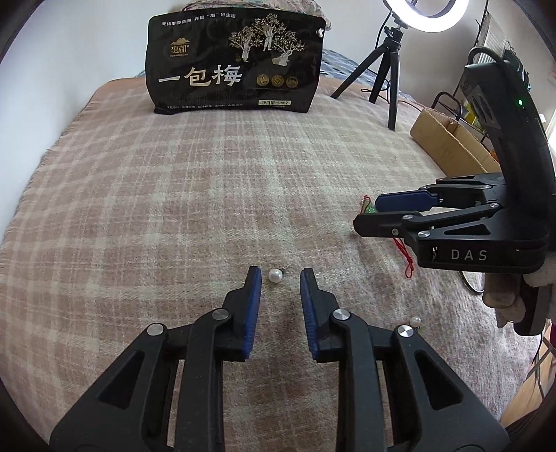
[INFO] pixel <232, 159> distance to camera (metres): 0.20
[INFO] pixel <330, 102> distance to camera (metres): 0.34
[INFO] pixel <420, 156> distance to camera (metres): 0.28
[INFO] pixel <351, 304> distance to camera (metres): 0.13
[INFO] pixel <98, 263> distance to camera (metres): 0.11
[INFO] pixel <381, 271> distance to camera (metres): 0.15
